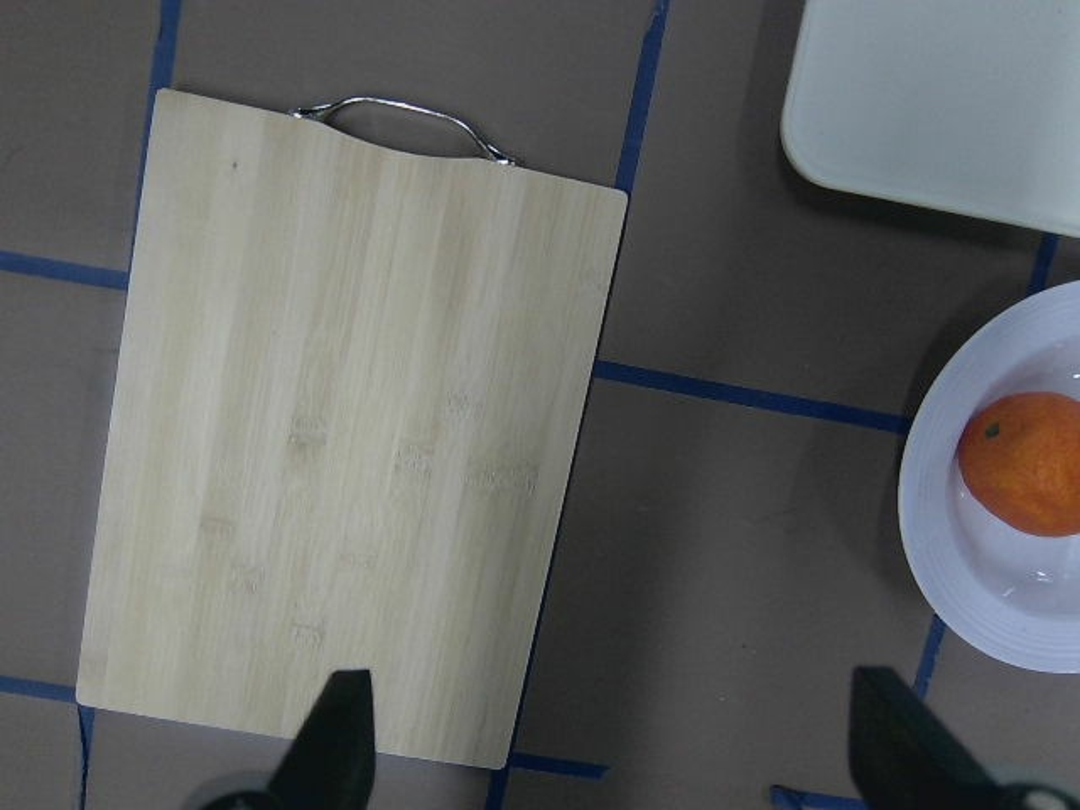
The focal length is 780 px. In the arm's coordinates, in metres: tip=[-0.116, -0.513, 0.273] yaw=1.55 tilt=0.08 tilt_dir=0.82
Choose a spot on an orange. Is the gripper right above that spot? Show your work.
Orange: pixel (1018, 451)
Where the gripper would land: (539, 436)
Gap right in the image ≈ 0.240 m
Gap up in the image ≈ -0.004 m
Image right, in the arm's axes = (cos(yaw), sin(yaw)) = (cos(1.55), sin(1.55)) = (0.021, 1.000)
Image up, in the arm's axes = (-sin(yaw), cos(yaw)) = (-1.000, 0.021)
Move = gap right × image right + gap up × image up = 0.240 × (0.021, 1.000) + (-0.004) × (-1.000, 0.021) = (0.009, 0.240) m
Target = tip + move = (-0.116, -0.513) + (0.009, 0.240) = (-0.107, -0.273) m
Length of the move = √(0.009² + 0.240²) = 0.240 m
Lined up (within 0.02 m)? 0.240 ≥ 0.02, so no
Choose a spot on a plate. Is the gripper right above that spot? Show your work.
Plate: pixel (1003, 586)
Where the gripper would land: (539, 436)
Gap right in the image ≈ 0.263 m
Gap up in the image ≈ -0.091 m
Image right, in the arm's axes = (cos(yaw), sin(yaw)) = (cos(1.55), sin(1.55)) = (0.021, 1.000)
Image up, in the arm's axes = (-sin(yaw), cos(yaw)) = (-1.000, 0.021)
Move = gap right × image right + gap up × image up = 0.263 × (0.021, 1.000) + (-0.091) × (-1.000, 0.021) = (0.097, 0.261) m
Target = tip + move = (-0.116, -0.513) + (0.097, 0.261) = (-0.019, -0.252) m
Length of the move = √(0.097² + 0.261²) = 0.278 m
Lined up (within 0.02 m)? 0.278 ≥ 0.02, so no
